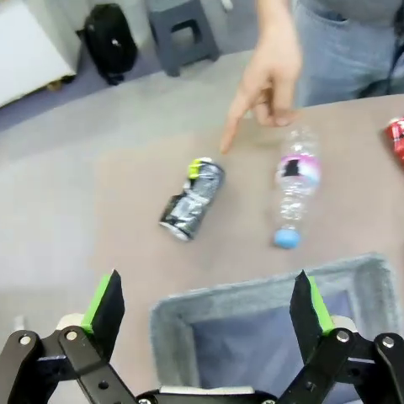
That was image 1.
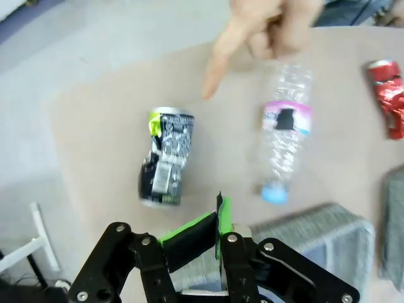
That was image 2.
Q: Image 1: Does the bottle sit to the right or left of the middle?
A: right
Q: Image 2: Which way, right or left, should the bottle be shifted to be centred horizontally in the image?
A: left
